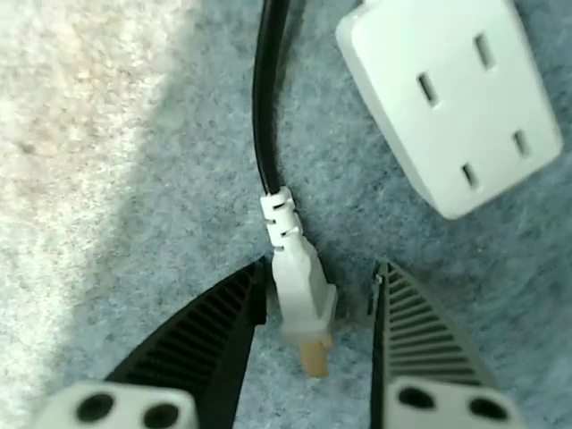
A straight line from the white outlet block located at (451, 97) to the point at (264, 114) would be 41 mm long.
Out of the point at (540, 321) and the white outlet block located at (451, 97), closest to the camera is the white outlet block located at (451, 97).
As the crow flies, the point at (365, 358) to the point at (332, 78) is 95 mm.
The point at (264, 114) sits 95 mm from the camera.
The point at (492, 365) lies at roughly 147 mm from the camera.
The point at (192, 287) lies at roughly 120 mm from the camera.
Measured from the camera, the point at (365, 358) is 140 mm away.
Relative to the camera, the point at (332, 78) sits at a depth of 95 mm.
